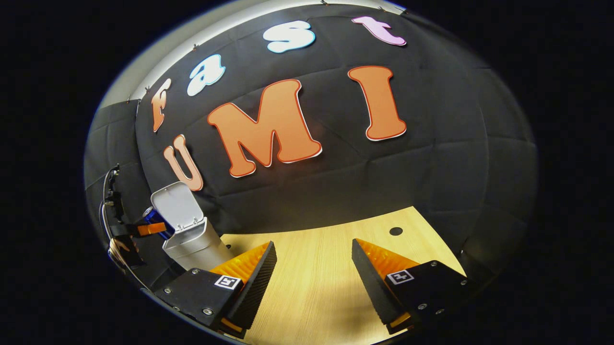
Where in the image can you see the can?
[154, 216]

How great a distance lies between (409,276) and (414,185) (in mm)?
714

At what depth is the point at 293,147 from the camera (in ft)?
1.963

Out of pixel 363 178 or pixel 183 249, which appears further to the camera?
pixel 363 178

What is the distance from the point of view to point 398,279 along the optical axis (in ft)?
0.220

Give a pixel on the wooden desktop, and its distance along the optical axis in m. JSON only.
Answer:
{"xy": [316, 288], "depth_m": 0.404}

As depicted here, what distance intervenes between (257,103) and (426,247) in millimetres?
897

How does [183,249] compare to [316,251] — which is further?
[316,251]

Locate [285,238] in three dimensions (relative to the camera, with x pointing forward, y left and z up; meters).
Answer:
(0.741, 0.088, -0.288)

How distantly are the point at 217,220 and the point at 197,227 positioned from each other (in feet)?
0.869

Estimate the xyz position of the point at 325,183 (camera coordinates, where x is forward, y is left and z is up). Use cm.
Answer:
(65.7, -9.2, 2.0)

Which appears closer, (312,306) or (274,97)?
(312,306)

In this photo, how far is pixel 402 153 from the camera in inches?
22.09

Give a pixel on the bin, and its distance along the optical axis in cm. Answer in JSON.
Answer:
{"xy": [194, 244], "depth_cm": 43.7}

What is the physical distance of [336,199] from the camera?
0.684 metres

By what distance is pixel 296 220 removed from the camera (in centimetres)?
76.3

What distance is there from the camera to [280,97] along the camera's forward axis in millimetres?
514

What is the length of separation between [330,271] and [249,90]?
85.1cm

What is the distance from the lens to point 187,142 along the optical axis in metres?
0.635

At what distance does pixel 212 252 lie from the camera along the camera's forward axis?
0.480 metres
